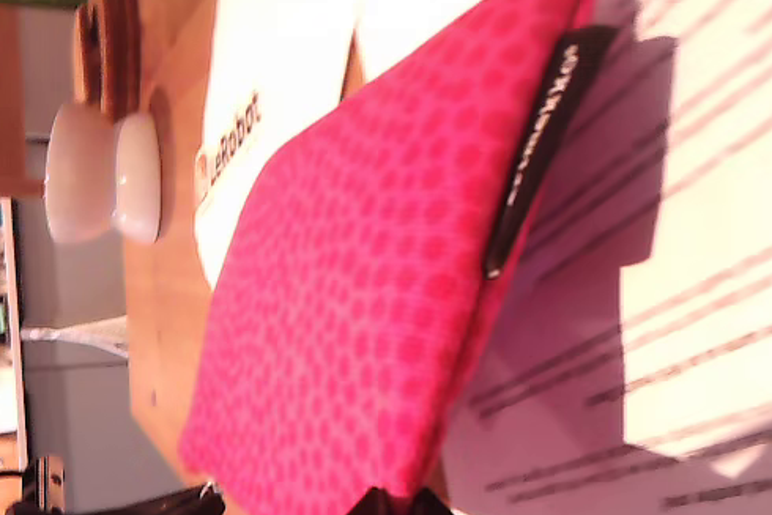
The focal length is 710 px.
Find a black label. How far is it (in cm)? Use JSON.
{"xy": [539, 144], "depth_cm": 12.8}
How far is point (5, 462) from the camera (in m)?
2.620
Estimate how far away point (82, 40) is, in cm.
77.2
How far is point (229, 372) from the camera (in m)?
0.219
